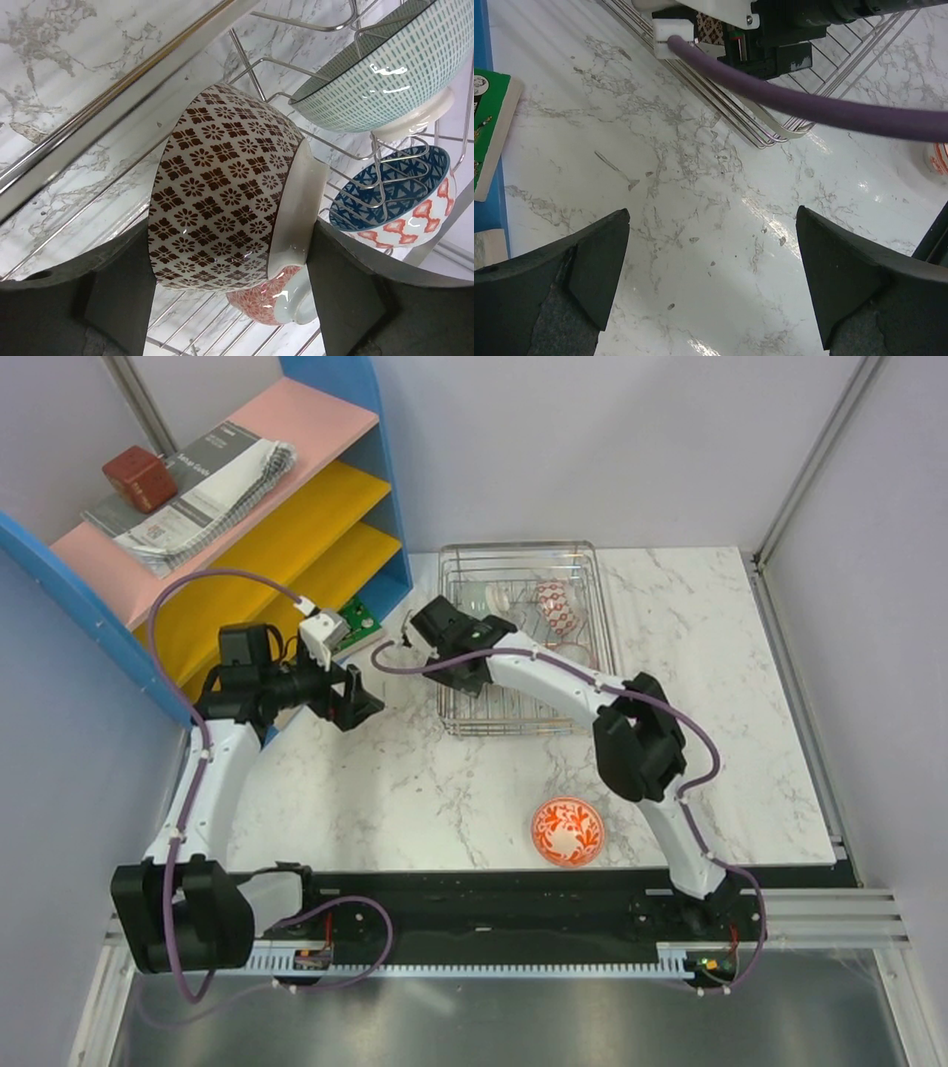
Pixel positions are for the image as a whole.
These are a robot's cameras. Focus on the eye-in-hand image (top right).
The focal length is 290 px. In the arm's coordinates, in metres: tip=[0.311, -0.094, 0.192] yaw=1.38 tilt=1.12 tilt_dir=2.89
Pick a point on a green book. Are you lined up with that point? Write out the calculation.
Green book: pixel (489, 126)
Spot straight below the gripper: (695, 233)
Offset right in the image ~ -0.207 m
Offset up in the image ~ 0.100 m
Image right, in the arm's axes = (cos(yaw), sin(yaw)) = (cos(1.38), sin(1.38)) = (0.190, 0.982)
Image up, in the arm's axes = (-sin(yaw), cos(yaw)) = (-0.982, 0.190)
Move = offset right * image right + offset up * image up = -0.207 * (0.190, 0.982) + 0.100 * (-0.982, 0.190) = (-0.138, -0.184) m
Goal = tip + move = (0.311, -0.094) + (-0.138, -0.184) = (0.173, -0.278) m
Distance to move = sqrt((-0.138)**2 + (-0.184)**2) = 0.230 m
Lined up (within 0.02 m)? 0.230 >= 0.02, so no
